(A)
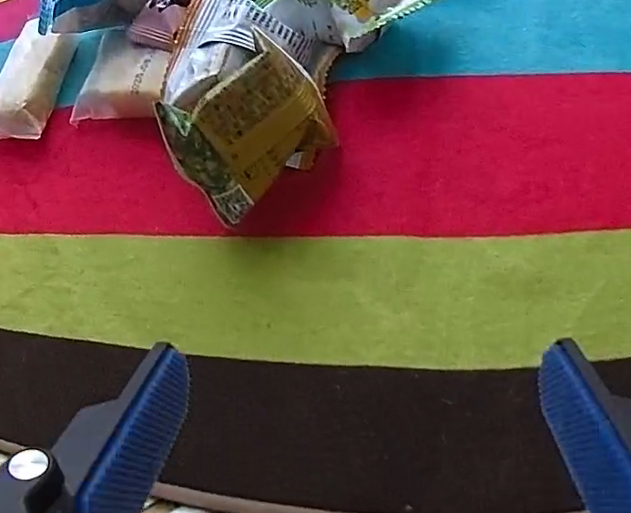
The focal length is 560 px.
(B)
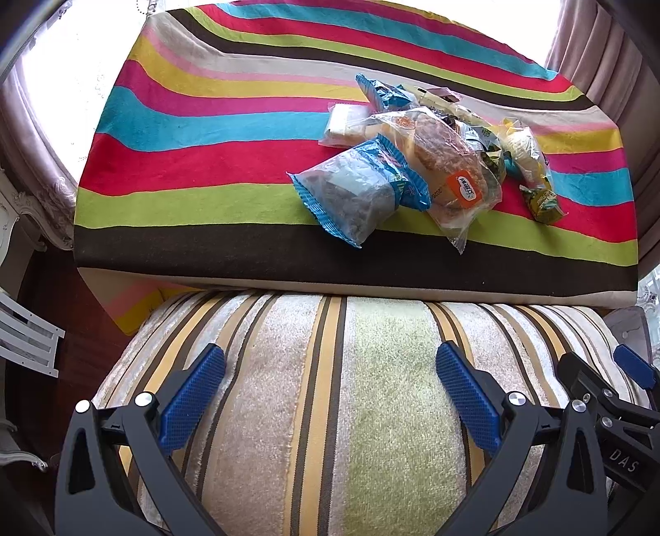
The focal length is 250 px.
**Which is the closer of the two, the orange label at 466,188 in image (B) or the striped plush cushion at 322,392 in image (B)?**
the striped plush cushion

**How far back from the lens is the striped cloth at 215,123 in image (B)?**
24.7 cm

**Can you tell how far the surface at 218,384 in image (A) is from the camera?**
18.1 cm

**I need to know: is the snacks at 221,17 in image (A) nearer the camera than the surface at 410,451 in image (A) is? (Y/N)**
N

